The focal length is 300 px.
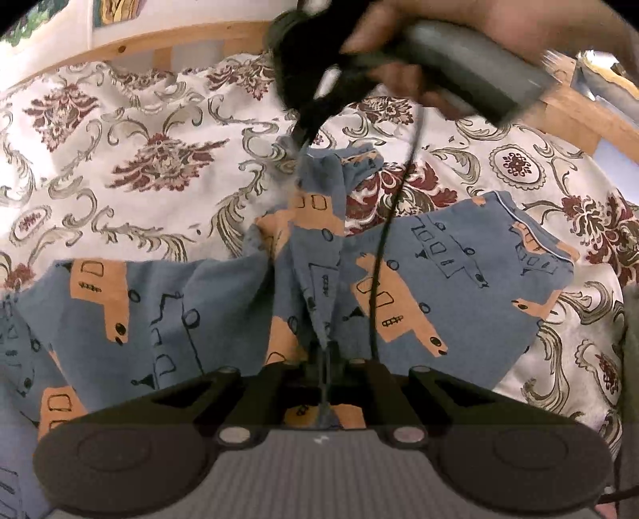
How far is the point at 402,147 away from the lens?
0.355 m

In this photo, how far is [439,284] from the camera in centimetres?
21.5

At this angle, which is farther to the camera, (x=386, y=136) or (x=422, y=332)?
(x=386, y=136)

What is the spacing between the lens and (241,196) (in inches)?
10.91

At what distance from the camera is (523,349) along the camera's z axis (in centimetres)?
17.1

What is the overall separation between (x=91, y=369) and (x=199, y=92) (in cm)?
49.5

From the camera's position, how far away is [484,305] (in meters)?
0.207

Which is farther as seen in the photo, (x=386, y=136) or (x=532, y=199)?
(x=386, y=136)

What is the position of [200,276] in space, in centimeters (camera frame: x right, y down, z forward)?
(-7.7, 0.0, 17.5)

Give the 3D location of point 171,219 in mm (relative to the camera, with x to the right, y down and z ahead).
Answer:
(-143, -54, 250)

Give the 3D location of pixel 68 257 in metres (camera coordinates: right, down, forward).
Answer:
(-0.234, -0.018, 0.197)

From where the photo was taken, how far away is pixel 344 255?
0.226 metres

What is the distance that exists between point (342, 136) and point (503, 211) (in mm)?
243

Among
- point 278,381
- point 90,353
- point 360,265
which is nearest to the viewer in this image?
point 278,381

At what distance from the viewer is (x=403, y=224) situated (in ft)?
0.830

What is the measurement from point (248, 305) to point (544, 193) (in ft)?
1.181

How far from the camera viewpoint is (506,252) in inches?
9.65

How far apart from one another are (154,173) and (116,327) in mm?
234

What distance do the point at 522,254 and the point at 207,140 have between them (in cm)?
42.8

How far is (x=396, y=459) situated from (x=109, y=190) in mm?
382

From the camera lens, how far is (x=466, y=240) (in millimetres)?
251

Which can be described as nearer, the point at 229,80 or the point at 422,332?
the point at 422,332

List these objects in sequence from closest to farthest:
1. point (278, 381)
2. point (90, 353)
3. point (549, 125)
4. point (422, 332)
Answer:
point (278, 381) → point (90, 353) → point (422, 332) → point (549, 125)
